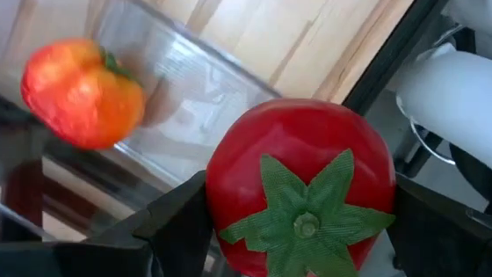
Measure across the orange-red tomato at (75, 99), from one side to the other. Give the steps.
Actual size ≈ 6.2 cm
Edges: (49, 126), (114, 60)
Size in pixels = √((114 - 49)² + (126 - 60)²) = 93 px
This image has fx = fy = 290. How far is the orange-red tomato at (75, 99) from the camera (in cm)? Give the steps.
Depth = focal length × actual size / size in pixels = 290 × 6.2 / 93 = 19.3 cm
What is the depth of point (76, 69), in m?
0.18
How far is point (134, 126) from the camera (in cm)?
21.9
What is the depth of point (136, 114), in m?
0.22
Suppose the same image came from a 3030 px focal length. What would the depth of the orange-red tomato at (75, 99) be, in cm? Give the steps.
Depth = focal length × actual size / size in pixels = 3030 × 6.2 / 93 = 202.0 cm
